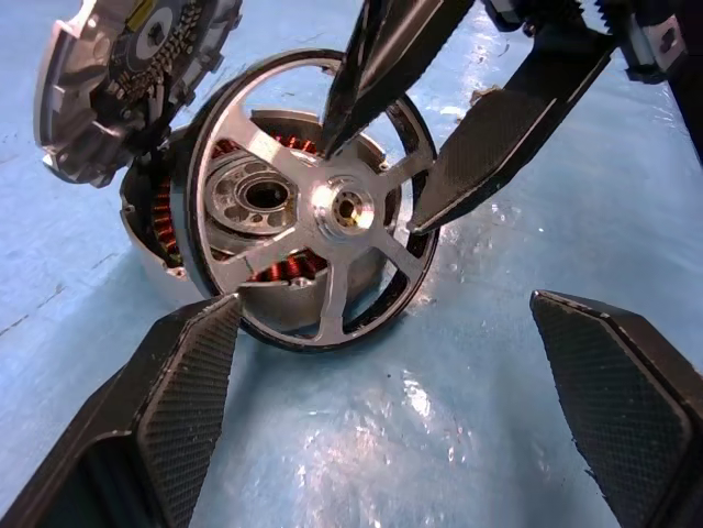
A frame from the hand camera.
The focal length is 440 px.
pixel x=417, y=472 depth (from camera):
0.121 meters.
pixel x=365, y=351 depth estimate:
0.143 meters.
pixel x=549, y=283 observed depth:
0.173 meters.
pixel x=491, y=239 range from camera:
0.187 meters.
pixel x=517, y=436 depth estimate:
0.131 meters.
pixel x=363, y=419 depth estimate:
0.129 meters.
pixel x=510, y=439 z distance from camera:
0.130 meters.
